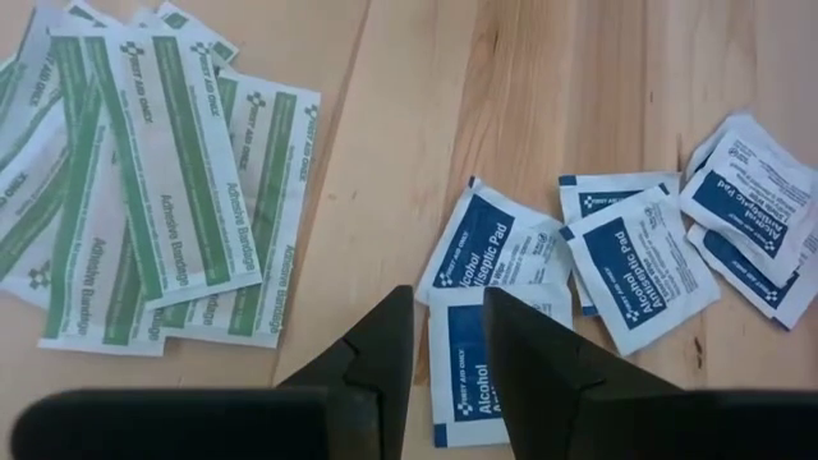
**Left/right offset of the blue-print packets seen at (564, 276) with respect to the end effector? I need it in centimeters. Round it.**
4 centimeters right

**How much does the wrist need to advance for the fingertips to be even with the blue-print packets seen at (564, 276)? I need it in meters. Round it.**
0.04 meters

